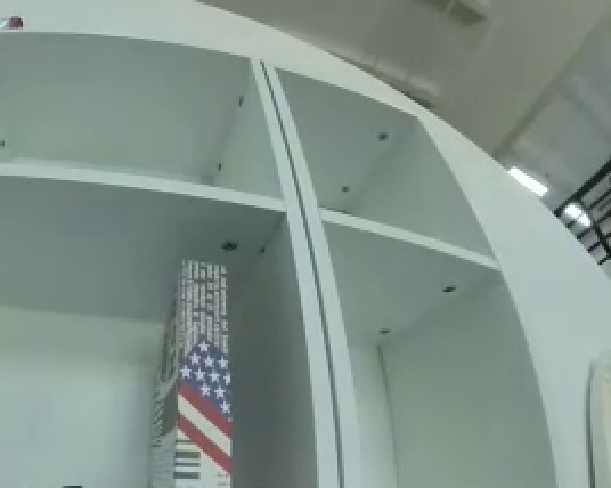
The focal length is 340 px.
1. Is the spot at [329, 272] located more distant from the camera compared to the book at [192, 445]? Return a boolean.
true
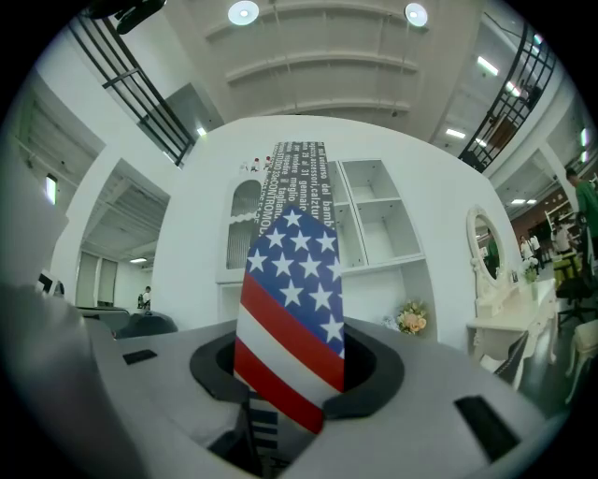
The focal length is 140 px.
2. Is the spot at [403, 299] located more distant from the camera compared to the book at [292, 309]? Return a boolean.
true
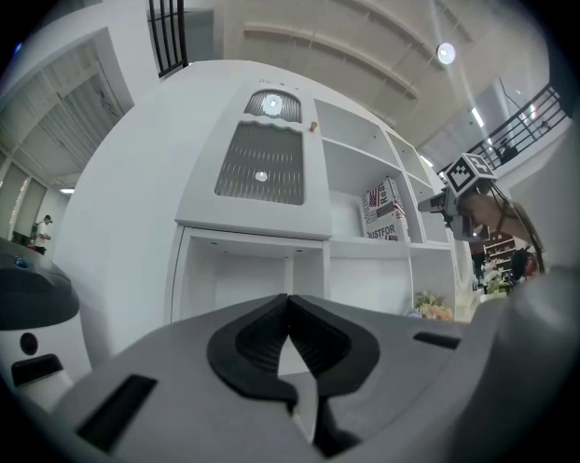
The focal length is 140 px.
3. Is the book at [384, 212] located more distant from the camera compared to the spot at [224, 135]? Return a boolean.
true
